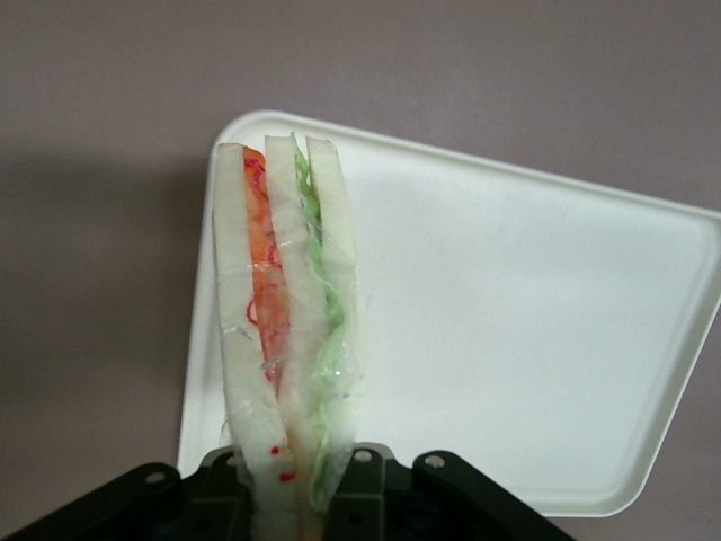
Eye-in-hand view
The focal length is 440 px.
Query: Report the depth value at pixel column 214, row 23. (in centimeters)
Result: 23.6 centimeters
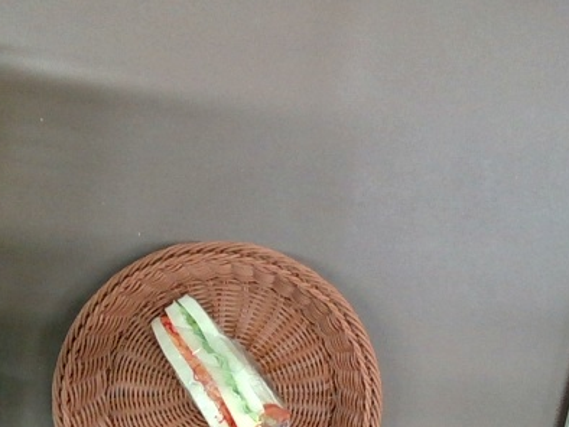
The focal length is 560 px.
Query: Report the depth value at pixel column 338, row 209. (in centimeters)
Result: 54.4 centimeters
